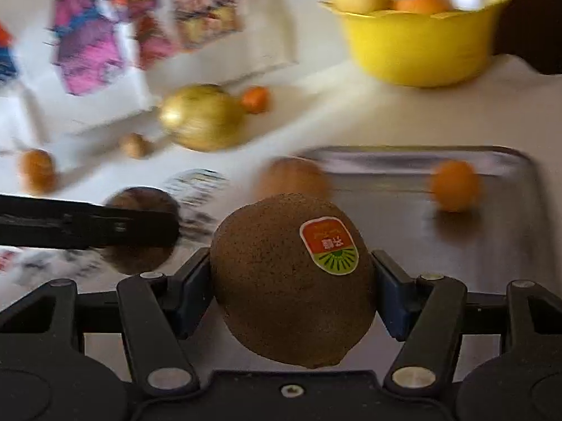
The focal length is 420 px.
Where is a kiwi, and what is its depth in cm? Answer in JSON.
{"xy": [292, 311], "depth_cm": 10.7}
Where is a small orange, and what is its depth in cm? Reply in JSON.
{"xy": [456, 187], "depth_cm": 25.3}
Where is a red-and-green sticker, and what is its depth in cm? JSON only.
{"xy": [329, 243], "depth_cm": 11.8}
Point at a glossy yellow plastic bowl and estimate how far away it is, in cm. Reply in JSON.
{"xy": [406, 49], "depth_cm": 40.3}
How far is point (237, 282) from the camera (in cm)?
11.4
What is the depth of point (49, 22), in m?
0.36
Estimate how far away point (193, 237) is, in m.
0.30
